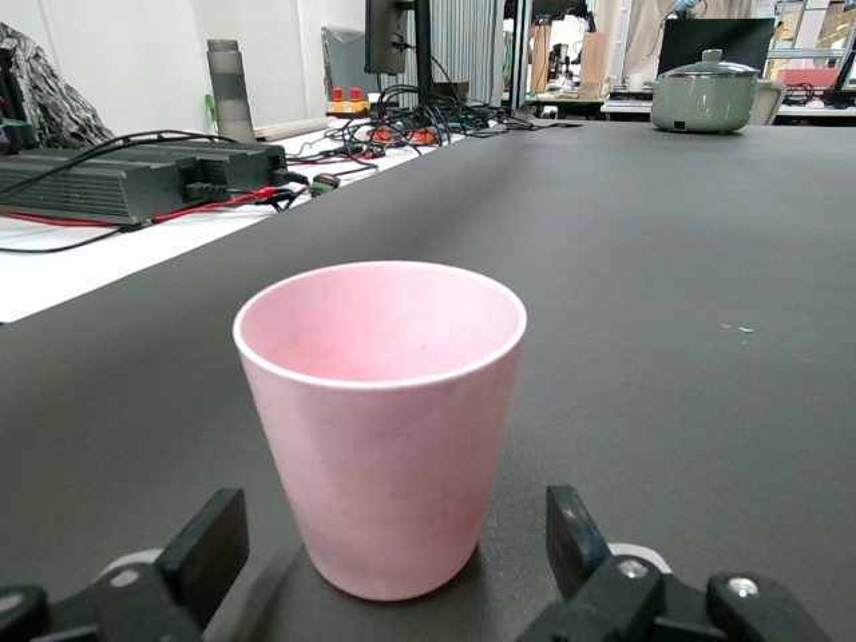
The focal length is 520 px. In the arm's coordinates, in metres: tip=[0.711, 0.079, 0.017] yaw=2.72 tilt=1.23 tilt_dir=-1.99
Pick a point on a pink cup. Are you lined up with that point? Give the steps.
Pink cup: pixel (381, 364)
Going straight down, the gripper lands at: (401, 548)
Gap right in the image ≈ -0.005 m
Gap up in the image ≈ 0.032 m
Image right, in the arm's axes = (cos(yaw), sin(yaw)) = (cos(2.72), sin(2.72)) = (-0.912, 0.409)
Image up, in the arm's axes = (-sin(yaw), cos(yaw)) = (-0.409, -0.912)
Move = gap right × image right + gap up × image up = -0.005 × (-0.912, 0.409) + 0.032 × (-0.409, -0.912) = (-0.009, -0.031) m
New position = tip + move = (0.711, 0.079) + (-0.009, -0.031) = (0.702, 0.048) m
Distance to move = √((-0.009)² + (-0.031)²) = 0.032 m
Lined up (within 0.02 m)? 0.032 ≥ 0.02, so no
